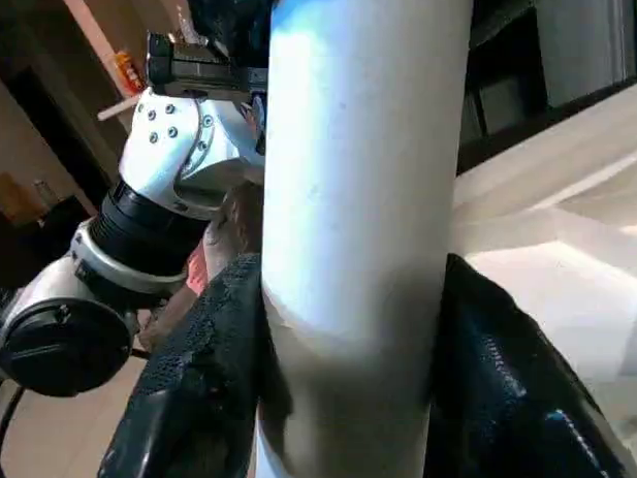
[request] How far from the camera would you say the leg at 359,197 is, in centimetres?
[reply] ~7.6 cm
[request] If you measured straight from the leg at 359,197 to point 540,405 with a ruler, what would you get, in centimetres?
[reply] ~4.4 cm
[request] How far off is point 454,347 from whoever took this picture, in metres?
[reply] ~0.081 m
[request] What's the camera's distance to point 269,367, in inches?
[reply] ~3.4 in
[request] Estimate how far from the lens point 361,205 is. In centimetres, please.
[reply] ~7.6 cm
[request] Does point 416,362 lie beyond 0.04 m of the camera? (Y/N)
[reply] Y
